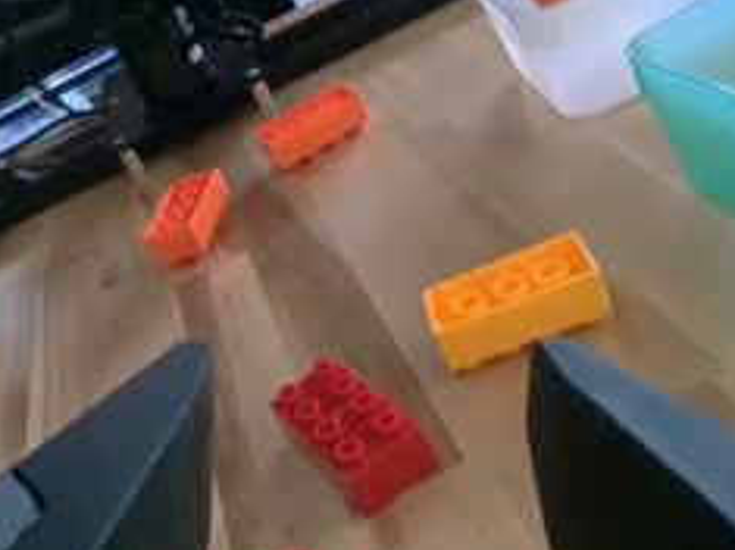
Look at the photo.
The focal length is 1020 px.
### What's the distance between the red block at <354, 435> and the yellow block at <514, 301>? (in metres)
Around 0.077 m, point to point.

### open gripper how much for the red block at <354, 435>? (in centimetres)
Around 3.4 cm across.

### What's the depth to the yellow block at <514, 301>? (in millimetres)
About 372 mm.

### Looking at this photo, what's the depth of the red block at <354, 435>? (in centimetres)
It's about 35.2 cm away.

